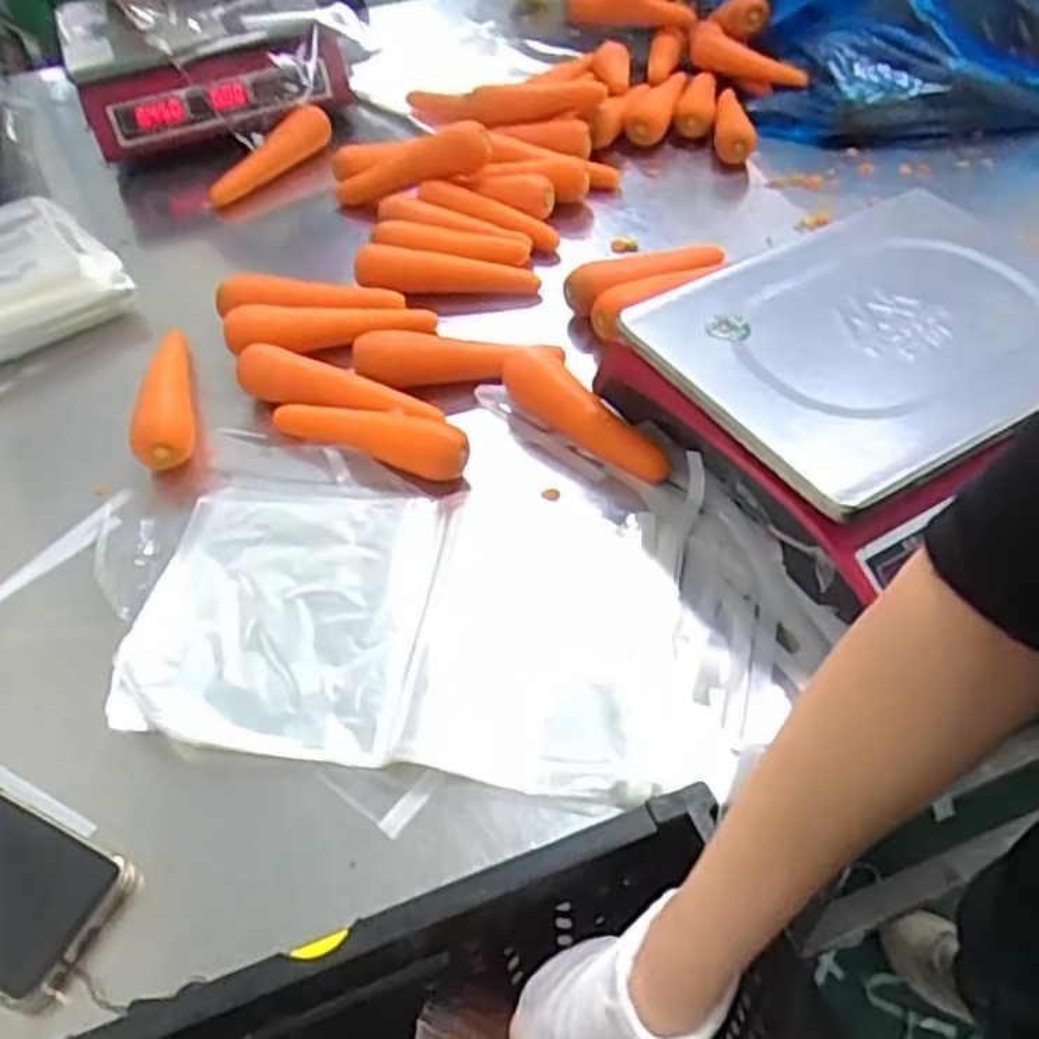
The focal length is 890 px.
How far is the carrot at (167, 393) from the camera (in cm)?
72.5
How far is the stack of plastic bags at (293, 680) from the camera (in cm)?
57.9
